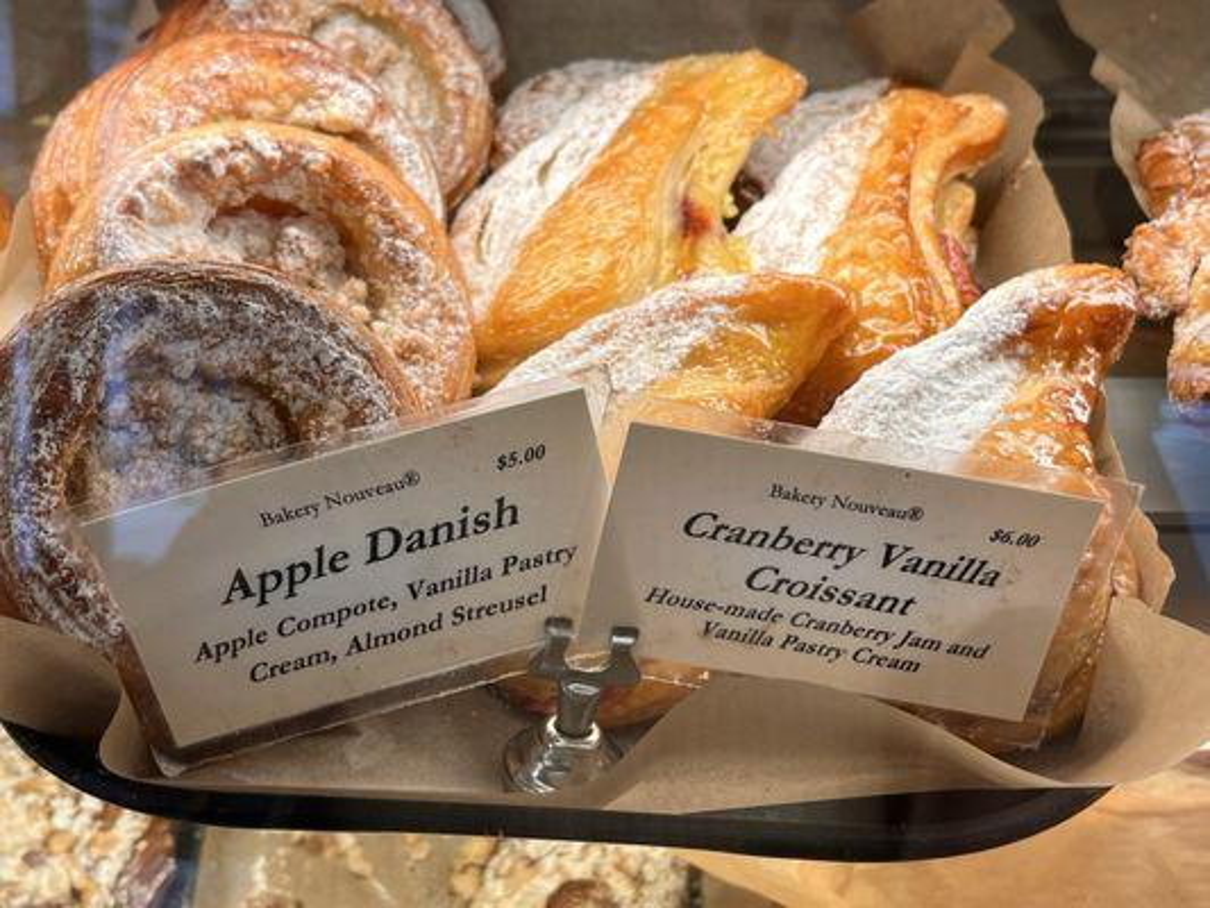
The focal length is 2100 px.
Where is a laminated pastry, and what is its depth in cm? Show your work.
Location: (1011, 425)
Edges: (1002, 284), (1038, 738)
Span in the image = √((1038 - 1002)² + (738 - 284)²) = 455 px
Real span ≈ 9.8 cm
Depth = focal length × real span / span in the image = 2100 × 9.8 / 455 = 45.2 cm
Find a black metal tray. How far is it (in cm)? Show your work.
Location: (716, 834)
Edges: (26, 752), (1097, 797)
Span in the image = √((1097 - 26)² + (797 - 752)²) = 1072 px
Real span ≈ 20.5 cm
Depth = focal length × real span / span in the image = 2100 × 20.5 / 1072 = 40.2 cm
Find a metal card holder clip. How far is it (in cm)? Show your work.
Location: (573, 716)
Edges: (536, 793), (616, 627)
Span in the image = √((616 - 536)² + (793 - 627)²) = 184 px
Real span ≈ 3.6 cm
Depth = focal length × real span / span in the image = 2100 × 3.6 / 184 = 41.1 cm
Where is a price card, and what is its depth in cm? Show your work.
Location: (836, 568)
Edges: (605, 532), (1063, 604)
Span in the image = √((1063 - 605)² + (604 - 532)²) = 464 px
Real span ≈ 8.5 cm
Depth = focal length × real span / span in the image = 2100 × 8.5 / 464 = 38.5 cm
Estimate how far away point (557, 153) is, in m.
0.561
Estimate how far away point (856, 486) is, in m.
0.375
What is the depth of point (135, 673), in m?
0.384
